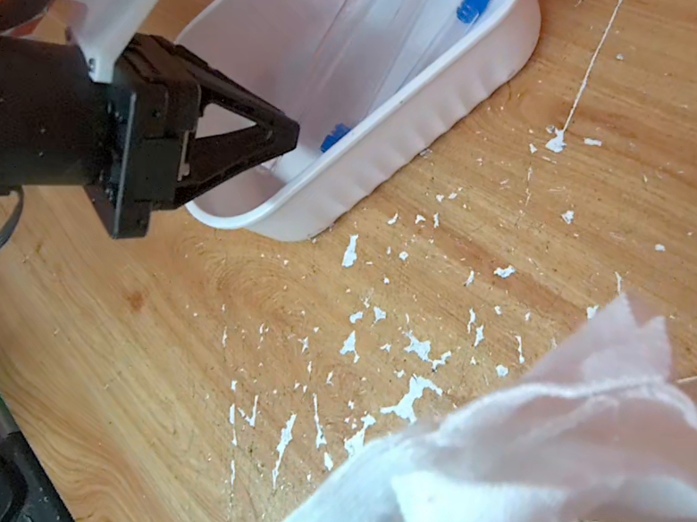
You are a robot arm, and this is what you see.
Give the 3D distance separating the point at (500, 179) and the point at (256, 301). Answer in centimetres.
Approximately 17.4 cm.
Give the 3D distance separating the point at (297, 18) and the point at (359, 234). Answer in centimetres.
Approximately 16.3 cm.
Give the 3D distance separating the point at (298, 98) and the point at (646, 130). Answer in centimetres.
Approximately 24.3 cm.
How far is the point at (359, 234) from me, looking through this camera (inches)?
Approximately 15.1 in.
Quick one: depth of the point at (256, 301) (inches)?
Approximately 16.1 in.
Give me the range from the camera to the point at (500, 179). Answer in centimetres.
Approximately 34.0 cm.
